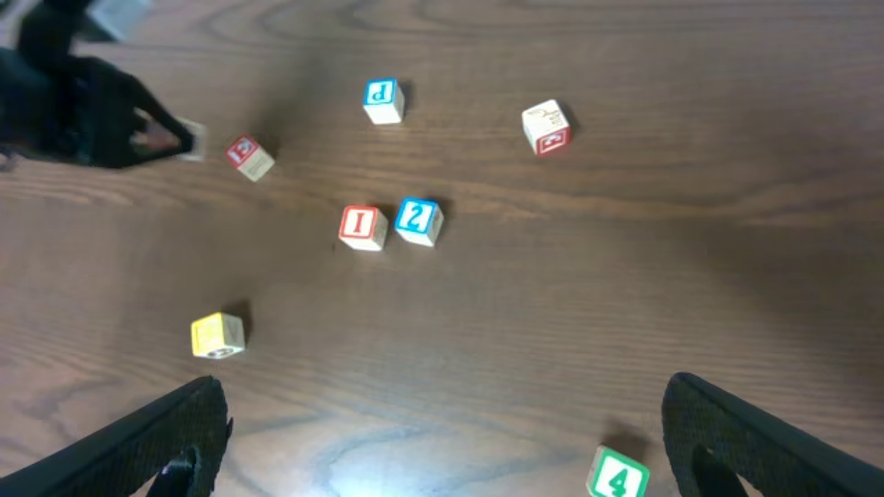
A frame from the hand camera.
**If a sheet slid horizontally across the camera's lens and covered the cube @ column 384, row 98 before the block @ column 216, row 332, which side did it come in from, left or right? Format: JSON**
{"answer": "right"}

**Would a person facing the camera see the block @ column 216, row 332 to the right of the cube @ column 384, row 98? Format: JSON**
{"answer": "yes"}

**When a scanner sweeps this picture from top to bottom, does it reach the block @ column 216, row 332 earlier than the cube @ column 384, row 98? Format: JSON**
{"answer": "no"}

